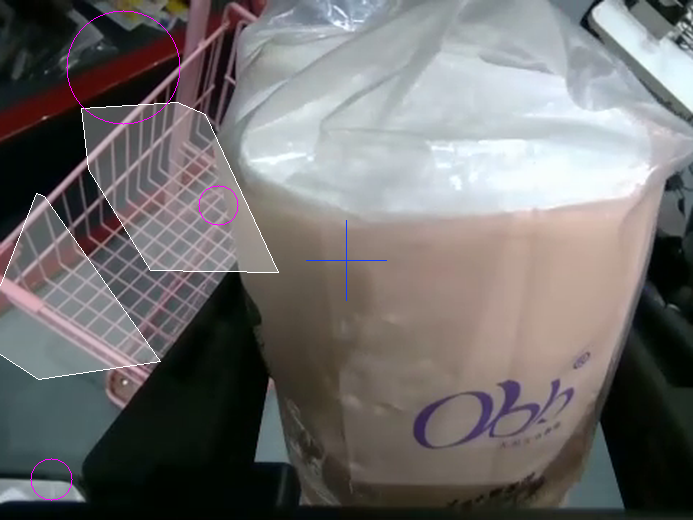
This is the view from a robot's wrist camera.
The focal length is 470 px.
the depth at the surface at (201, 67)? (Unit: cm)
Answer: 71.6 centimeters.
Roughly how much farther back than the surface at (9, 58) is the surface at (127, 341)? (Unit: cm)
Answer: 38.8 centimeters.
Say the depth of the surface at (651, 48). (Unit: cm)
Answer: 108.0 centimeters.
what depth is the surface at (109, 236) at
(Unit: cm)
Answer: 124.4 centimeters.
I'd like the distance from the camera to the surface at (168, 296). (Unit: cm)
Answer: 125.0 centimeters.
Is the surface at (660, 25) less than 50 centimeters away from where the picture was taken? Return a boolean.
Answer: False
